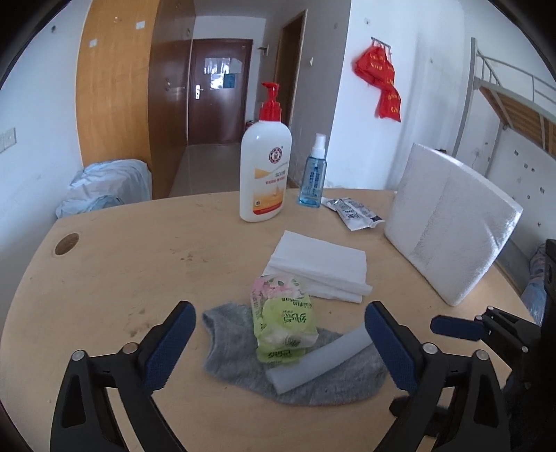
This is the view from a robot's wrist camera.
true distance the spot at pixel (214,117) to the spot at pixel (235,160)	123.7 centimetres
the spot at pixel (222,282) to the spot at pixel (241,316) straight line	5.6 centimetres
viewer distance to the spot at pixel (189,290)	20.8 centimetres
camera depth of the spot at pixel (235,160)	274.9 centimetres
